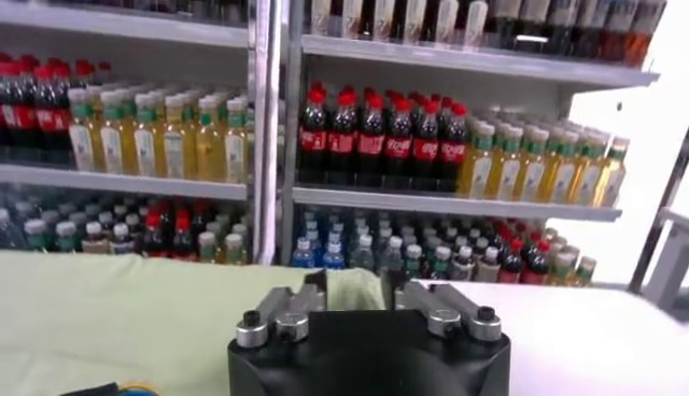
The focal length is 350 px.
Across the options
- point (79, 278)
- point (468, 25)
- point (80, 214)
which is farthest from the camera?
point (80, 214)

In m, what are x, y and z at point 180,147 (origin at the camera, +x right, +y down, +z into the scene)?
(-0.408, -0.125, 0.852)

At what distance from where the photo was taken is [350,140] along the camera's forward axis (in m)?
0.878

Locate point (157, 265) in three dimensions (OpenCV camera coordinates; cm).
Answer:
(-20.8, 7.2, 38.3)

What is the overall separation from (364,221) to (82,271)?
786mm

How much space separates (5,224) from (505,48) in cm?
136.4

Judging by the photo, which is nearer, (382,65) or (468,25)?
(468,25)

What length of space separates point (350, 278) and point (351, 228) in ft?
2.287

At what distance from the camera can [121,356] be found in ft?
0.852

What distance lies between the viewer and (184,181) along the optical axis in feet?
2.874

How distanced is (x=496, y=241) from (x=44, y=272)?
0.975 metres

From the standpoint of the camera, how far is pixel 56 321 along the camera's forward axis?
0.953ft

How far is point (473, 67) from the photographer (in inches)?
33.26

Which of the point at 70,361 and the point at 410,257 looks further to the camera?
the point at 410,257

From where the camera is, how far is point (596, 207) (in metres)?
0.916

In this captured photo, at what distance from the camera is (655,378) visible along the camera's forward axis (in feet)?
0.872

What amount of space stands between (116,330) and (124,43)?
42.33 inches

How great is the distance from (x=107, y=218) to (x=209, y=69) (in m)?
0.539

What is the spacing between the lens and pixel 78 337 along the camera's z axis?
0.902 ft

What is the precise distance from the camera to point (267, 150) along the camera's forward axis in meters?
0.744

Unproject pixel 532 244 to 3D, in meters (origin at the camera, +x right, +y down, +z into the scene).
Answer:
(0.504, 0.124, 0.961)

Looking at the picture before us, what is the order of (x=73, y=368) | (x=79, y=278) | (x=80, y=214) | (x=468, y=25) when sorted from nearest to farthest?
(x=73, y=368) < (x=79, y=278) < (x=468, y=25) < (x=80, y=214)

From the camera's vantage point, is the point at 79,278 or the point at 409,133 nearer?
the point at 79,278
